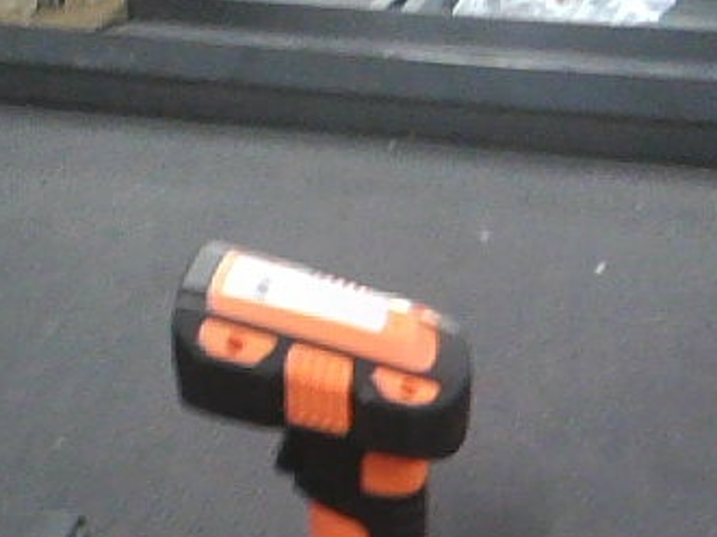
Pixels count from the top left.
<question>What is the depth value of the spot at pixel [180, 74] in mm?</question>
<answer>roughly 1007 mm</answer>
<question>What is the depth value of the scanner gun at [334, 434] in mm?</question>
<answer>roughly 357 mm</answer>
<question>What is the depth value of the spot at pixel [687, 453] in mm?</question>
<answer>roughly 562 mm</answer>
